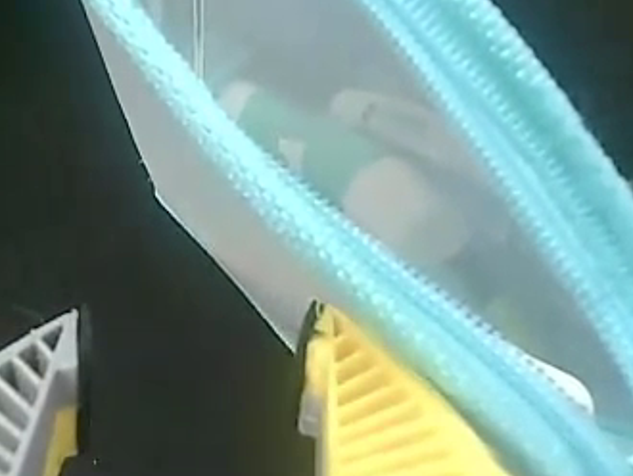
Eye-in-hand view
Operator: Pixel x=139, y=298 or pixel x=630, y=71: which one is nearer the camera?
Robot: Comparing pixel x=139, y=298 with pixel x=630, y=71, the nearer to the camera is pixel x=139, y=298.
Operator: Find the depth of pixel x=37, y=275. (Unit: millimeters)
Robot: Seen from the camera, pixel x=37, y=275 lies at a depth of 302 mm.
Operator: How far is pixel x=265, y=369 from where the picture was taken, in millimeters?
Robot: Measured from the camera, pixel x=265, y=369 is 308 mm away.
Operator: What's the range from the camera to pixel x=605, y=125, in millimeters?
Robot: Pixel x=605, y=125 is at a depth of 367 mm.
